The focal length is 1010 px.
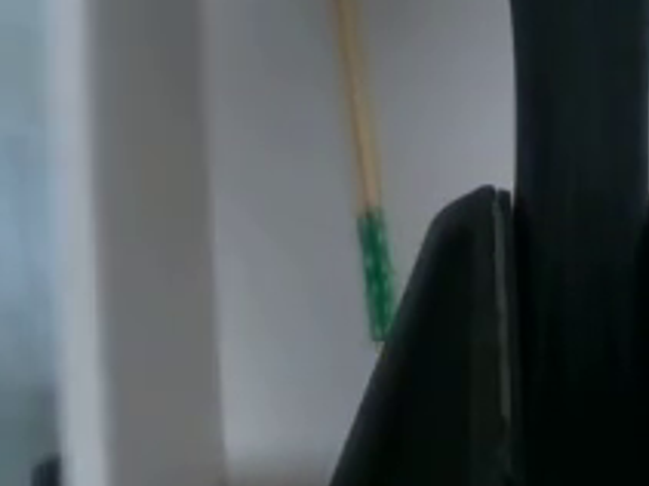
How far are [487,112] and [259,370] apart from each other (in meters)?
0.184

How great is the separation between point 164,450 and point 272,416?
0.085 meters

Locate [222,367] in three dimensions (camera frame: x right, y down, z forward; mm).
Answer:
(-51, 67, 557)

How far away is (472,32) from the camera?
1.734ft

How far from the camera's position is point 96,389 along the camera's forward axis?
0.432m

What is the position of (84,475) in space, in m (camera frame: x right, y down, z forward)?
(-0.094, 0.094, 0.431)

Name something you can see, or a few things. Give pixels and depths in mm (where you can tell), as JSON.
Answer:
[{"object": "drawer", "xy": [112, 318], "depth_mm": 443}, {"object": "black utensil", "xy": [573, 10]}]

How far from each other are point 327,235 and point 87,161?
15.3 cm

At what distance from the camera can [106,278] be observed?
1.453 feet

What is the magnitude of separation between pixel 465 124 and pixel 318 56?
0.087m

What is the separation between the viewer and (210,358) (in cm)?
54.3

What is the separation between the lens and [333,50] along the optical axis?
0.548 meters

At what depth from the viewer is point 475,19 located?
0.528m

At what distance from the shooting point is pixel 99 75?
1.466 ft

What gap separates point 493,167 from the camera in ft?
1.726
